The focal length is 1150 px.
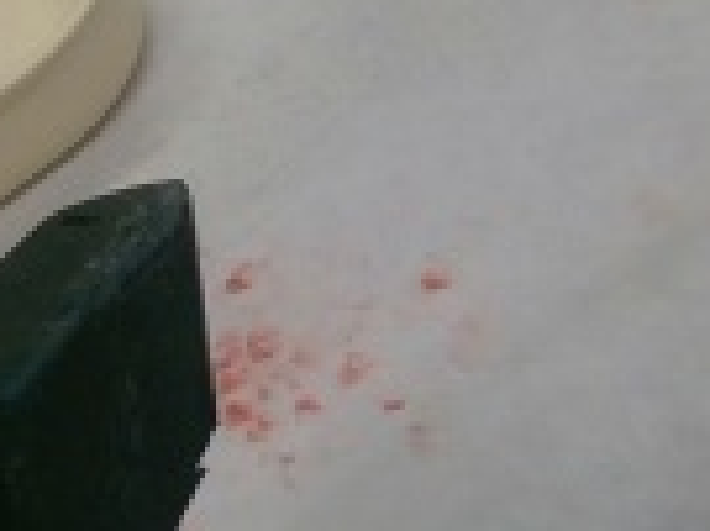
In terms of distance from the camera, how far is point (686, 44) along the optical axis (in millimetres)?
181

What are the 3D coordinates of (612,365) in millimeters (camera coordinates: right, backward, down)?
(34, -148, 13)

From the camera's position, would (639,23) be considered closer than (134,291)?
No

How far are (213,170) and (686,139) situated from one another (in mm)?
80

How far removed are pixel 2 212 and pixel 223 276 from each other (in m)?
0.051

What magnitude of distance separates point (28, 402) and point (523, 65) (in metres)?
0.130

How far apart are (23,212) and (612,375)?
113 mm

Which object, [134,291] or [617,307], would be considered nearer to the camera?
[134,291]

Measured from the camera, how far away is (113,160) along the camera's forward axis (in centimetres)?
21.2

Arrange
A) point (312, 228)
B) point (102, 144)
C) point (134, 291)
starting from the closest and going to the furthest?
point (134, 291)
point (312, 228)
point (102, 144)

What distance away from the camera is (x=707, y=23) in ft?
0.598

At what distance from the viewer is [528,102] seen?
0.185m

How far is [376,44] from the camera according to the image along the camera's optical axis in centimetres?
20.8

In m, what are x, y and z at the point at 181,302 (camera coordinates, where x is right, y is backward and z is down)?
(-0.015, -0.107, 0.003)

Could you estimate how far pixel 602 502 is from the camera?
0.449ft

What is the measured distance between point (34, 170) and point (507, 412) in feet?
0.342

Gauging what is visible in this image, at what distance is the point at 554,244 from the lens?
16.5 cm

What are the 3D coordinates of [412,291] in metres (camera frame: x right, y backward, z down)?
(0.009, -0.169, 0.004)

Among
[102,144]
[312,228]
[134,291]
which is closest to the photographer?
[134,291]

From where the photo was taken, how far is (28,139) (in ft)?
0.682

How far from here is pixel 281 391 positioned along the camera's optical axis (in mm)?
166

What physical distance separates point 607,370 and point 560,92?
2.18 inches
